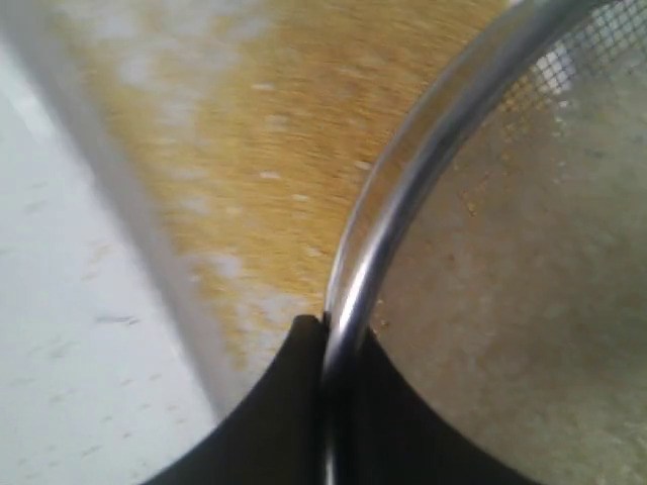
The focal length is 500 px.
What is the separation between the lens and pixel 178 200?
0.181 m

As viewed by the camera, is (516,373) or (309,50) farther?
(309,50)

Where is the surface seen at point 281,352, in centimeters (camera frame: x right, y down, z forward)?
(-0.8, 2.6, 9.7)

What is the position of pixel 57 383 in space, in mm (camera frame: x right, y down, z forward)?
(-101, 62, 191)

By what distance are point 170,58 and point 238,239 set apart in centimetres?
6.8

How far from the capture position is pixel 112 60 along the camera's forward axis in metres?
0.164

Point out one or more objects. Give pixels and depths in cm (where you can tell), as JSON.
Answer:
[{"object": "mesh", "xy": [526, 254]}, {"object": "yellow-covered tray", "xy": [254, 152], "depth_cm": 18.2}]

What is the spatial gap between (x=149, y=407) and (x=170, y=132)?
4.40 inches

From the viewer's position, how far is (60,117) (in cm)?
16.2

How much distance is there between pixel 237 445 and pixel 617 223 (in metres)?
0.116

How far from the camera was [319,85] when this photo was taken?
182 mm

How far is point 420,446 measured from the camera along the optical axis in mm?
67

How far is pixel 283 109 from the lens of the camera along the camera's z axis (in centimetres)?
18.1

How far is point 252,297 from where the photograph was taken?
0.652 ft

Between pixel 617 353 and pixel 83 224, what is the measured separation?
0.177 m

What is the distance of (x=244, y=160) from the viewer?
18.2 cm

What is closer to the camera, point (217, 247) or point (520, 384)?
point (520, 384)

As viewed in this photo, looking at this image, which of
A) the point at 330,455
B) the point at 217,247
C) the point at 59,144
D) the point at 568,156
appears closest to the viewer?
the point at 330,455
